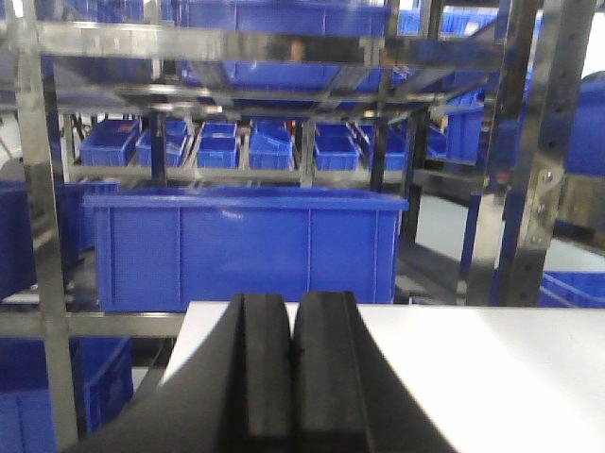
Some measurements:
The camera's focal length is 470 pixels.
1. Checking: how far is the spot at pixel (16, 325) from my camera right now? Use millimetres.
706
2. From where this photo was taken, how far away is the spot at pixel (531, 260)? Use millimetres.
741
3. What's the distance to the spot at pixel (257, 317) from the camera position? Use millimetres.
105
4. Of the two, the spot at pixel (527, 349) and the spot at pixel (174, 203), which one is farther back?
spot at pixel (174, 203)
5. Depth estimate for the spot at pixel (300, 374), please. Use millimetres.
86
